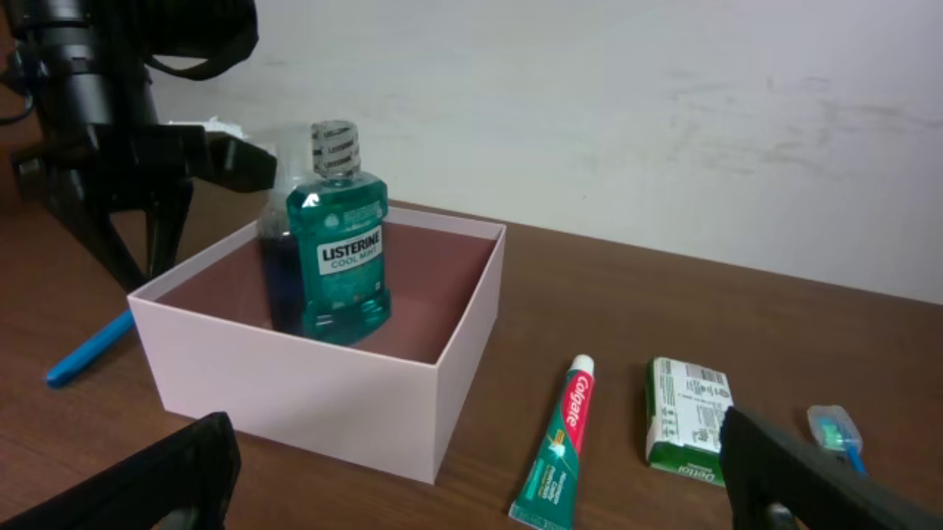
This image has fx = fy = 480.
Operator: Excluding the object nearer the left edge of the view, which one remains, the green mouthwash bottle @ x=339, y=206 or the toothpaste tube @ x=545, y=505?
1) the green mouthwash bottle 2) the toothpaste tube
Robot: 2
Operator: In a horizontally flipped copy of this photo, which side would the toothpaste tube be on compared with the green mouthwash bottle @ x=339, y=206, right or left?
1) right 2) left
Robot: 2
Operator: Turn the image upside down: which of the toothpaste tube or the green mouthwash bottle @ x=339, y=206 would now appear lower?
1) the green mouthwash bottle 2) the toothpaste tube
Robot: 1
